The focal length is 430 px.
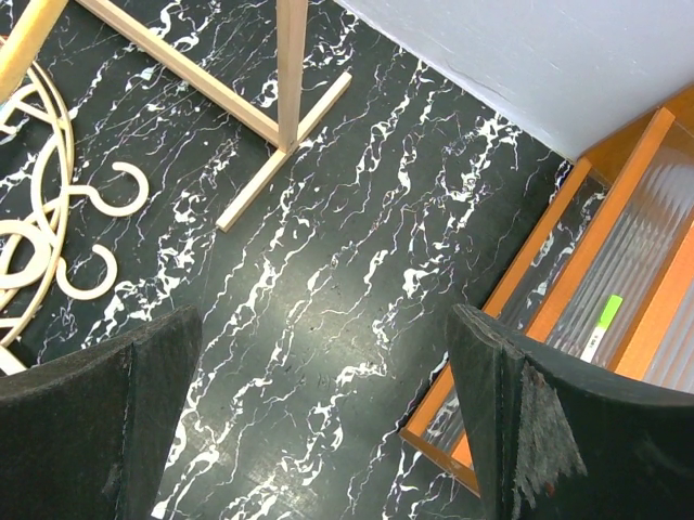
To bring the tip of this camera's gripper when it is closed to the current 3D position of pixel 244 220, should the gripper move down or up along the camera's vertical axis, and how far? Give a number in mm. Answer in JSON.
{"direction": "up", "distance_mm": 72}

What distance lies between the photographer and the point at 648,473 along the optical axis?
0.057 meters

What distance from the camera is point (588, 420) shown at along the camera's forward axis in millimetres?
66

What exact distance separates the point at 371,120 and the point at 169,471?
0.510 meters

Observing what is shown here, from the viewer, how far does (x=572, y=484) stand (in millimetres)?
72

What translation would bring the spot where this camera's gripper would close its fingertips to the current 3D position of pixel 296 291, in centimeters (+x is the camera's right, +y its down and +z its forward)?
(-5.7, 1.8, 39.1)

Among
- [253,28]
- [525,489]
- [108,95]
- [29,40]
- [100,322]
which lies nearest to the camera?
[525,489]

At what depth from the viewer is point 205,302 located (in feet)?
1.707

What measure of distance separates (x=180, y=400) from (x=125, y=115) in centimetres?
52.9

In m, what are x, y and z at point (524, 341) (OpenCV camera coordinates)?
(0.043, 0.019, 0.103)

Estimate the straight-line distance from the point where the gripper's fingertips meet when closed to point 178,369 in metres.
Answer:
0.050

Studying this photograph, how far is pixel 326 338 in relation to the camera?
21.12 inches

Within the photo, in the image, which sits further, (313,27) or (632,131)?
(313,27)

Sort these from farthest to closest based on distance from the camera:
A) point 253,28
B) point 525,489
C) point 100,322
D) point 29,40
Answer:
point 253,28
point 100,322
point 29,40
point 525,489

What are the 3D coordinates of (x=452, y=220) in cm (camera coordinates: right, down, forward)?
(14.5, -6.0, 59.0)

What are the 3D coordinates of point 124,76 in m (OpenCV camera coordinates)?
(-0.291, -0.245, 0.550)

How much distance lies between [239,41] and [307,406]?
0.495 metres

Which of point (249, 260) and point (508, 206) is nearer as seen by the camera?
point (249, 260)

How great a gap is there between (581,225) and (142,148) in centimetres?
61.5

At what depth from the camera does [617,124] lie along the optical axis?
561 mm

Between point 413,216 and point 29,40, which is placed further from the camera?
point 413,216

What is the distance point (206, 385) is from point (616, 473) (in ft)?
1.648

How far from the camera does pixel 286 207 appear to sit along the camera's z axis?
556mm

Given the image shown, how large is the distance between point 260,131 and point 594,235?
41.0 cm

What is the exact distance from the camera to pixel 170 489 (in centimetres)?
48.0

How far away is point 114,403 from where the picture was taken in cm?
9.1

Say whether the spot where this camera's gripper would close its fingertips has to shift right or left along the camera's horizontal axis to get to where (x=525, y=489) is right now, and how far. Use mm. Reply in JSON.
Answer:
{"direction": "right", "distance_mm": 45}
